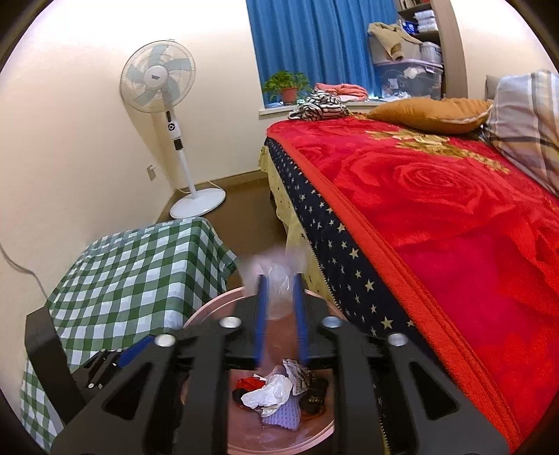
Distance (the bin at (210,308), the standing fan at (164,105)) ... 1194 mm.
distance from camera to the bin at (210,308) ... 299 mm.
depth at point (156,151) ... 1209 mm.
real distance point (241,97) to the red blanket at (454,210) ... 1413 mm.
